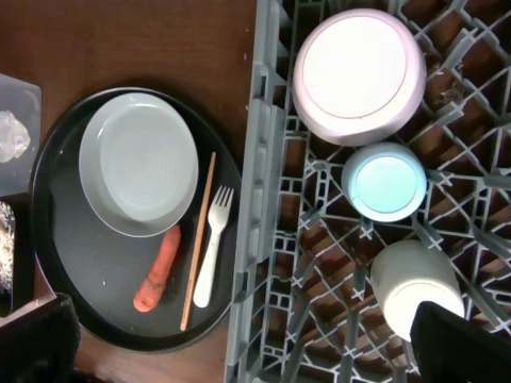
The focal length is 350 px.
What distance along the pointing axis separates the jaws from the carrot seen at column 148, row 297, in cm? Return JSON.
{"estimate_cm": 27.7}
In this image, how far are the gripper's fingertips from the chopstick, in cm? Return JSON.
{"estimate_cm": 33.9}
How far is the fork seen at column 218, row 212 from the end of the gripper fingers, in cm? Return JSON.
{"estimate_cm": 32.8}
